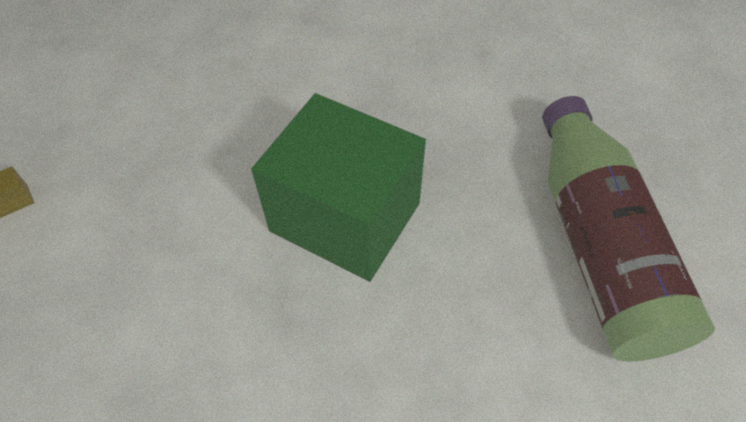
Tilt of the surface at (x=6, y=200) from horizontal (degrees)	90°
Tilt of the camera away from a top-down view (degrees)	33°
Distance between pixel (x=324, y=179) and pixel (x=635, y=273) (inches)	6.8 inches
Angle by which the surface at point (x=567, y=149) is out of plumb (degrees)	41°
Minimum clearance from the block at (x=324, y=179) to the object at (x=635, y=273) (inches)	3.2 inches
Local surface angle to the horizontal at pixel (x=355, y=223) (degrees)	89°
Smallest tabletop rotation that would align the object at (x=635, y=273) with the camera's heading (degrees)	7°
